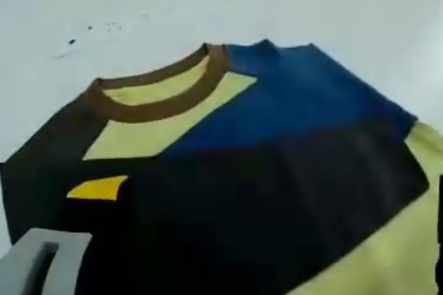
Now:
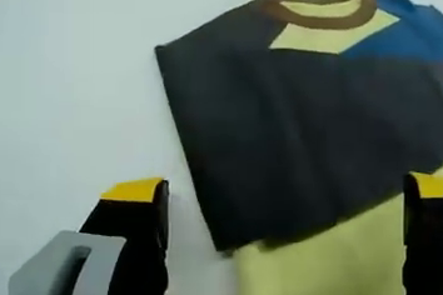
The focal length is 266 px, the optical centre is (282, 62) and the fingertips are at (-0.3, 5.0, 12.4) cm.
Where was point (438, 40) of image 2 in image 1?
[308, 97]
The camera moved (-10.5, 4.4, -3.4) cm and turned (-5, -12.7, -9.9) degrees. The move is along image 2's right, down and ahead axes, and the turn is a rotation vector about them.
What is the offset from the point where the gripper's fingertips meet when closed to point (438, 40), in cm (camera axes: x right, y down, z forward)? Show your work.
Match in image 1: (308, 97)
Lens distortion: too large to triangulate
Estimated depth: about 26.0 cm
Right of the camera: about 17.4 cm
Down from the camera: about -2.5 cm
Offset = (right, down, depth) - fingertips = (17.4, -2.5, 26.0) - (-0.3, 5.0, 12.4) = (17.7, -7.5, 13.6) cm
Between the fingers? no
